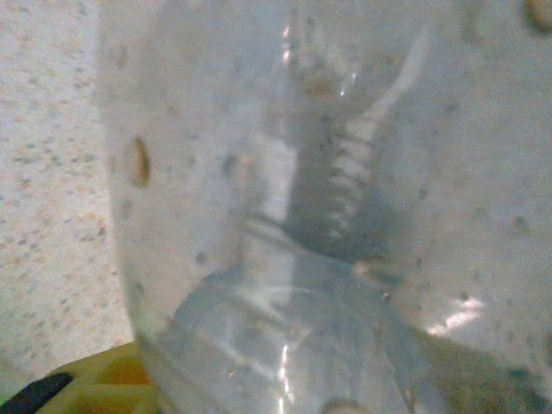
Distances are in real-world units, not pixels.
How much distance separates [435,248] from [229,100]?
0.244 feet

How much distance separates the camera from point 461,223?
97mm

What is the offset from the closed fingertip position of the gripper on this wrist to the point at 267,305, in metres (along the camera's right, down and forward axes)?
(-0.004, -0.004, 0.015)

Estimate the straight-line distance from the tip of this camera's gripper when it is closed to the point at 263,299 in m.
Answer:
0.02

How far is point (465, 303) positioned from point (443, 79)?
65 millimetres

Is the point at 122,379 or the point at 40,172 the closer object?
the point at 122,379

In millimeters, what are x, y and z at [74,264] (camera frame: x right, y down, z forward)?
(-75, 20, 123)

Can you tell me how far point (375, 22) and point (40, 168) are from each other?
4.64 inches

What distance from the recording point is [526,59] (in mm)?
86

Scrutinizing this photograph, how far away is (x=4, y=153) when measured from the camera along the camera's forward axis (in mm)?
117

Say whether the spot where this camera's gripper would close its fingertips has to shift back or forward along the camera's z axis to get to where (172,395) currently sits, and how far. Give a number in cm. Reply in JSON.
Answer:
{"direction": "back", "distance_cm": 3.7}

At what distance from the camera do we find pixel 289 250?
10.4cm

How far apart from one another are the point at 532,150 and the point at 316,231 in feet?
0.21

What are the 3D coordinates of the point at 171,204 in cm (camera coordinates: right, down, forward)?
(-3.4, -0.2, 10.8)

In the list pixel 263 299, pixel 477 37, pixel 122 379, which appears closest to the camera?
pixel 122 379

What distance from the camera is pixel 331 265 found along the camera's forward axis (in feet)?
0.34

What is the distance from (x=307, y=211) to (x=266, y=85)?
0.125ft

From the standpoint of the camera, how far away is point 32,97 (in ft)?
0.36

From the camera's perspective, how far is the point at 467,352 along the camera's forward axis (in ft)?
0.34

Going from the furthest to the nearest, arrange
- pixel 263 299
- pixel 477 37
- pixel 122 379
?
pixel 263 299
pixel 477 37
pixel 122 379

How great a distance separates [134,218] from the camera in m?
0.11

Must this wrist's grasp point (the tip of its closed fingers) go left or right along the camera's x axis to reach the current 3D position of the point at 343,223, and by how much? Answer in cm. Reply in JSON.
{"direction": "right", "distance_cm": 1.8}

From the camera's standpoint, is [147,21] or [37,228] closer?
[147,21]

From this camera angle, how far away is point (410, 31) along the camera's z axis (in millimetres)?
89

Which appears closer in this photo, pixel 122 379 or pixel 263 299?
pixel 122 379

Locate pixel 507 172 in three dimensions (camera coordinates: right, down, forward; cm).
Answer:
(6.4, -1.0, 9.3)
